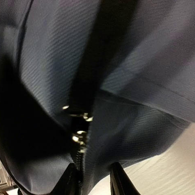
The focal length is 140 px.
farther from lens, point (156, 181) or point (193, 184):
Point (156, 181)
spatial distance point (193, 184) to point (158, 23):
0.13 meters
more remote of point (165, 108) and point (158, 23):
Point (165, 108)
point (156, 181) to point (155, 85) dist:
0.10 meters
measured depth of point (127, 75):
0.09 meters
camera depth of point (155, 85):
0.09 meters
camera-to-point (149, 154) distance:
0.11 meters
